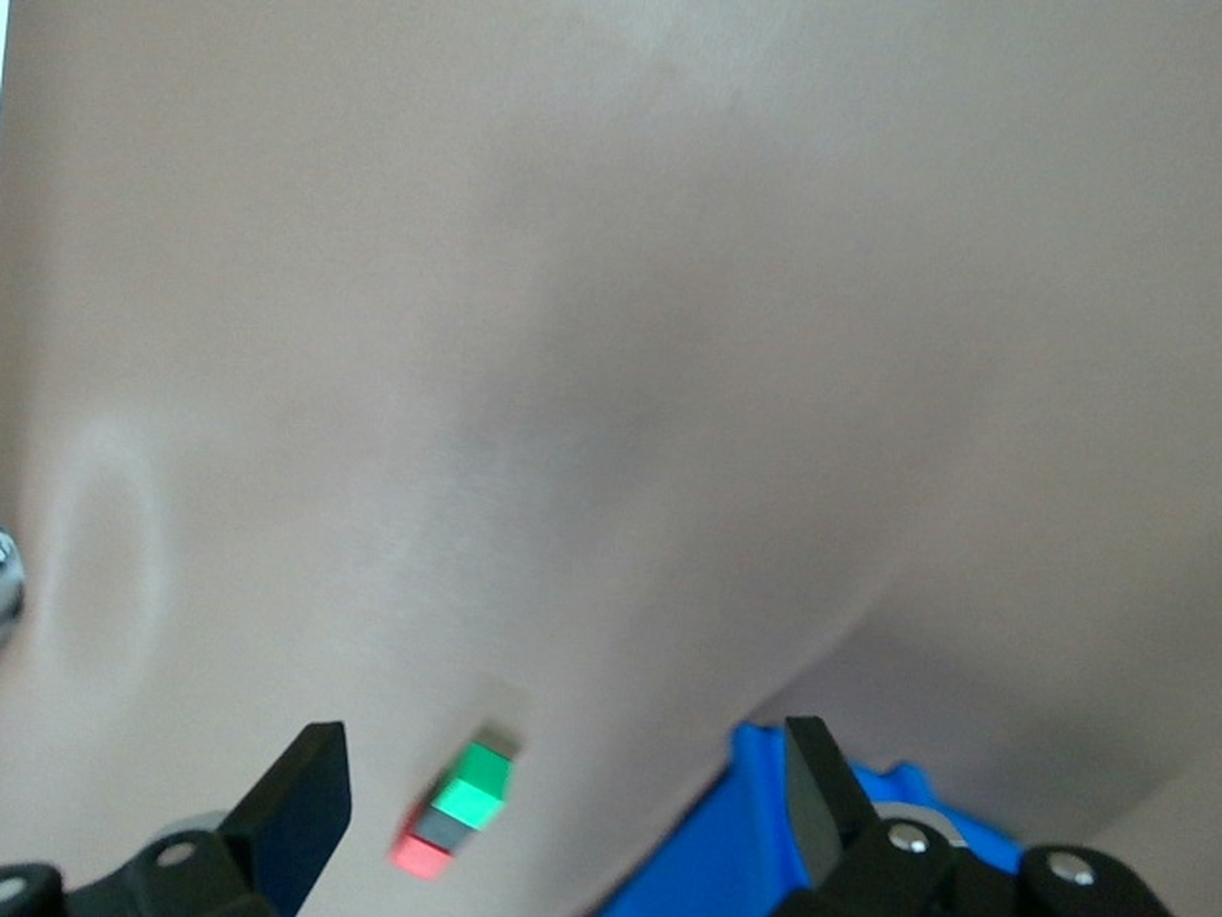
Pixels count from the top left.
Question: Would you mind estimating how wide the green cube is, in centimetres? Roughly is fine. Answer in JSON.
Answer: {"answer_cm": 4}

